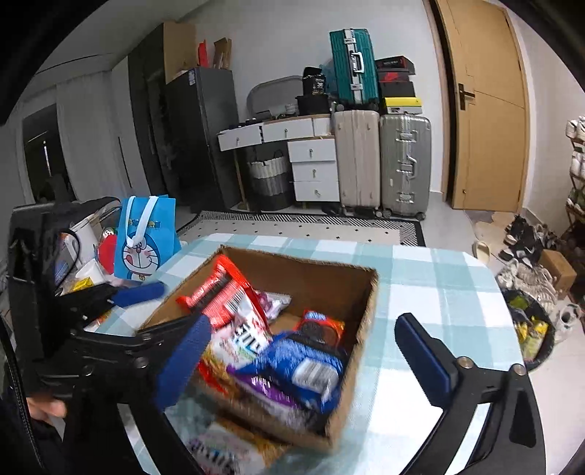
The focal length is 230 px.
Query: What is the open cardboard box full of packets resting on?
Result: The open cardboard box is resting on a table with a checkered cloth.
Query: Is it the cardboard box seen at (370,300) or the blue cartoon gift bag seen at (144,238) that's closer to the camera? Format: JSON
Result: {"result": "cardboard box"}
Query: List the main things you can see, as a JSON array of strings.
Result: ["open cardboard box", "colourful packets", "blue cartoon gift bag", "checkered tablecloth", "suitcases", "white drawers", "wooden door", "shoes"]
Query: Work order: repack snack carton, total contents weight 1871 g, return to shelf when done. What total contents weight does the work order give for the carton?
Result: 1871 g
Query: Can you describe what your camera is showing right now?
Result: Your black gripper is reaching over a checkered tablecloth toward an open cardboard box of colourful packets, in a room with suitcases, white drawers and a wooden door behind.
